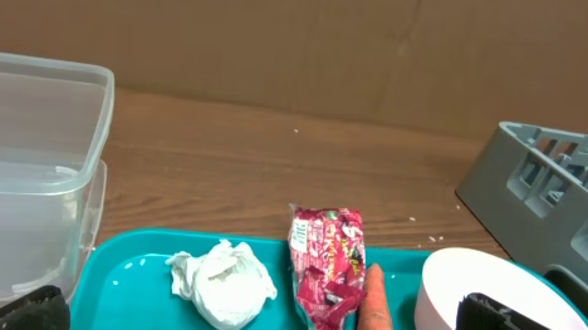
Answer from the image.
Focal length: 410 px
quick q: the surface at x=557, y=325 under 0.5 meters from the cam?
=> yes
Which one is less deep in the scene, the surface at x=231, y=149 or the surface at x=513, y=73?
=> surface at x=231, y=149
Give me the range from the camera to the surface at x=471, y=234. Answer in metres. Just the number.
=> 0.478
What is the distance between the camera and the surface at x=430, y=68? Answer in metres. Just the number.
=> 0.665
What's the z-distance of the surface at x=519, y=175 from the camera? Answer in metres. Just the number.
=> 0.466
